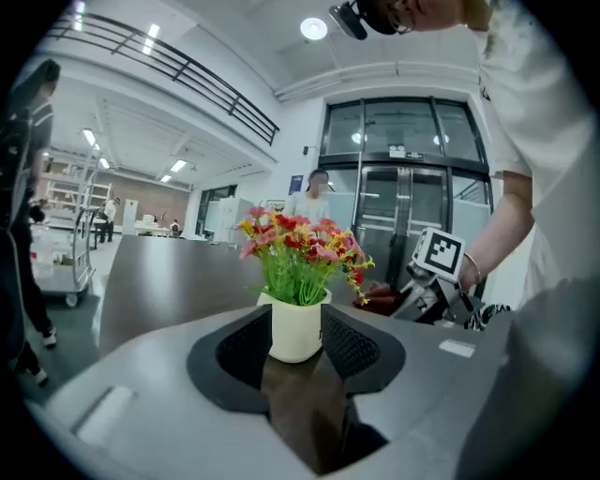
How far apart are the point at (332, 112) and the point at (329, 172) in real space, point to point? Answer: 1.83 meters.
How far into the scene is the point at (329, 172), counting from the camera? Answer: 2.84 meters.
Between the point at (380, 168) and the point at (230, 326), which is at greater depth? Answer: The point at (380, 168).
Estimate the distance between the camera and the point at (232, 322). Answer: 0.08 meters.
